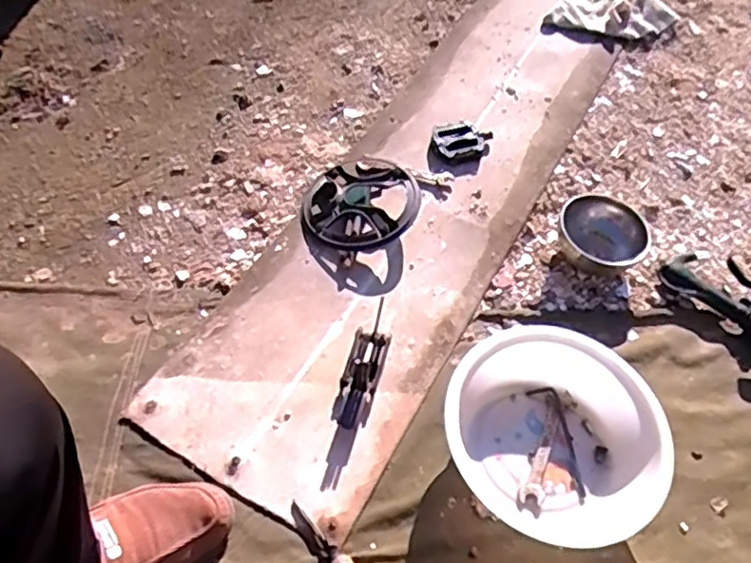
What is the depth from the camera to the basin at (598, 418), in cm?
76.9
